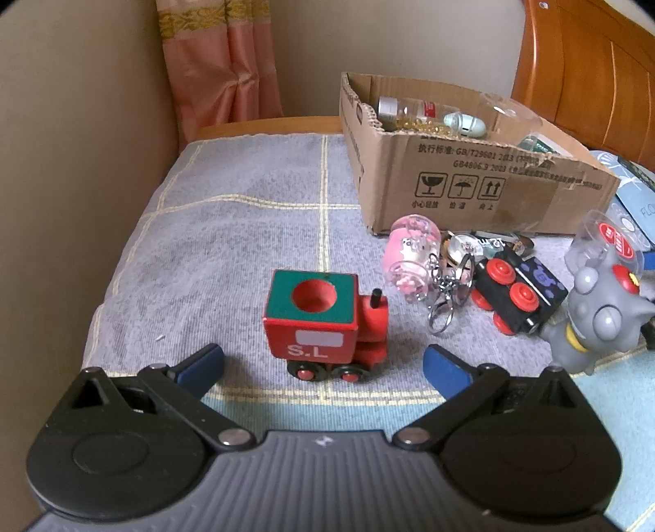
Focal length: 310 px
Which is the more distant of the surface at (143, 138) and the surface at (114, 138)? the surface at (143, 138)
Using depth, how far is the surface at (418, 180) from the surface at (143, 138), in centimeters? about 54.6 cm
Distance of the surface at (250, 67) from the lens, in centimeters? about 49.5 cm
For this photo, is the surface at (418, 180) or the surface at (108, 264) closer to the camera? the surface at (418, 180)
